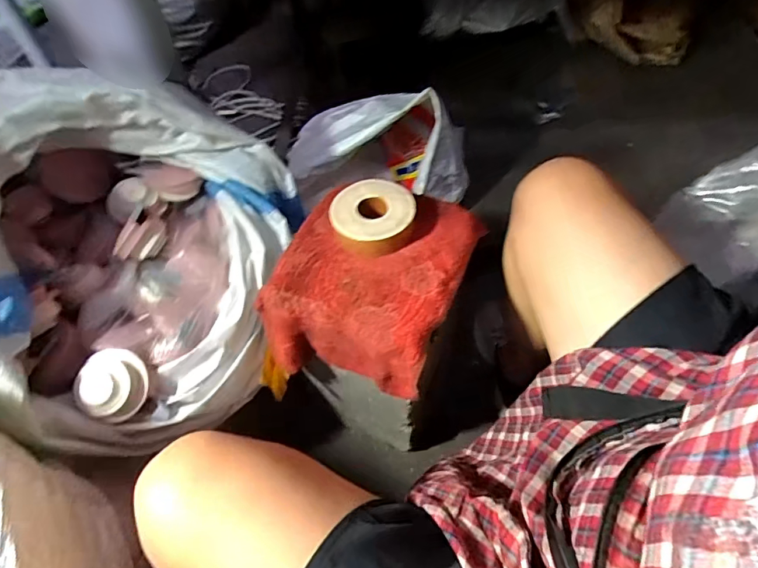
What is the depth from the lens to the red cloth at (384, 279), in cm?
57.6
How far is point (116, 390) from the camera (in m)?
0.506
